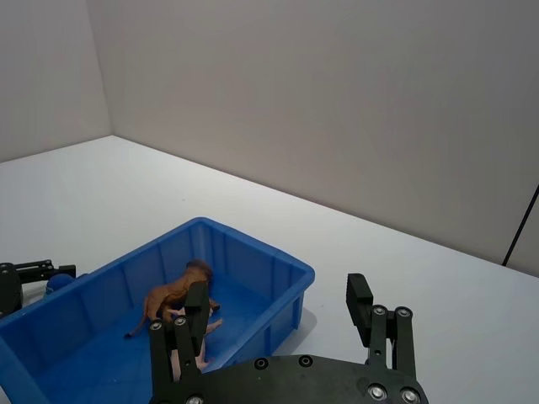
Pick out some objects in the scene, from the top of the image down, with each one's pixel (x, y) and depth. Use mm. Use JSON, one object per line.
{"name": "blue ball", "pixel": [58, 281], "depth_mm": 363}
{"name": "brown lion figurine", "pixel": [162, 299], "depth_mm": 362}
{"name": "blue plastic bin", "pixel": [69, 346], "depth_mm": 328}

